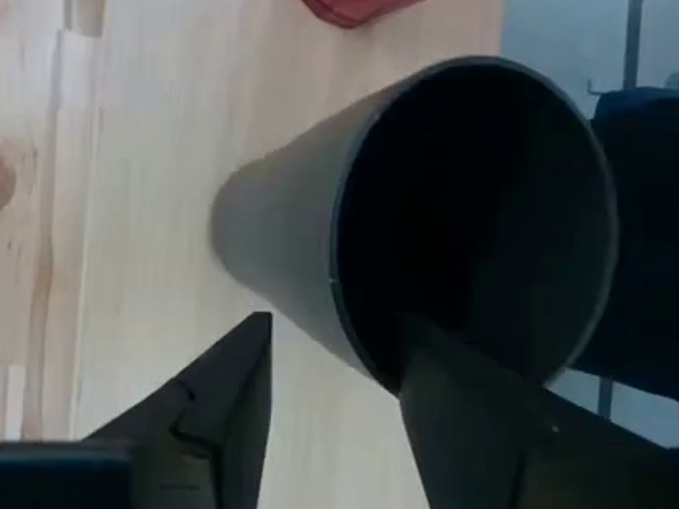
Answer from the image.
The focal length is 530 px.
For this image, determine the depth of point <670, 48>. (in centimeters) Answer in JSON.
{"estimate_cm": 210.0}

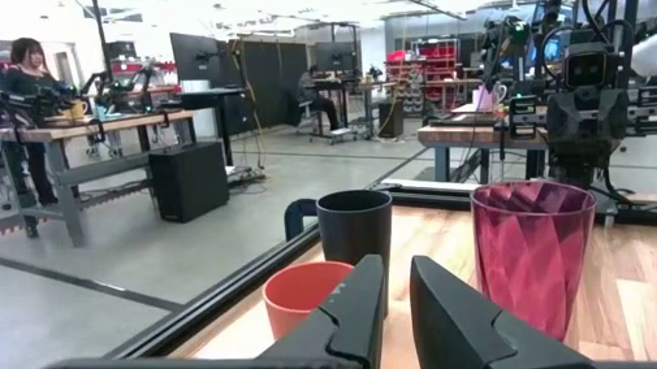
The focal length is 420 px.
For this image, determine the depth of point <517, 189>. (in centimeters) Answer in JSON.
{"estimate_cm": 33.4}

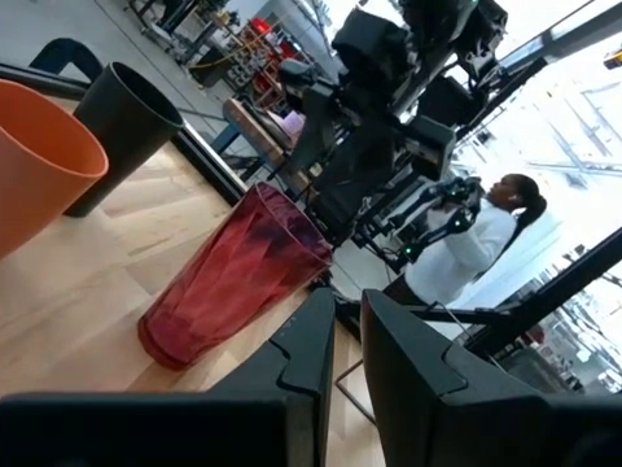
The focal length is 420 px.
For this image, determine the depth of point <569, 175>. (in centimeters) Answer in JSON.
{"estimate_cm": 421.9}

